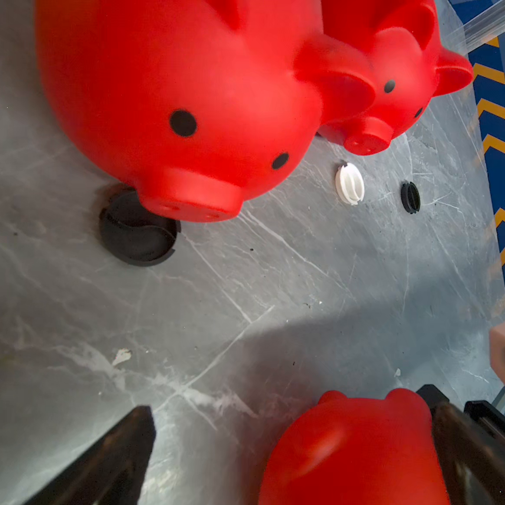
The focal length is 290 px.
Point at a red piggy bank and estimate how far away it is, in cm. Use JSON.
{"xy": [194, 93], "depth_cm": 7.8}
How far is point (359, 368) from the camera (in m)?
0.250
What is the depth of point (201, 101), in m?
0.080
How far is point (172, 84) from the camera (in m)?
0.076
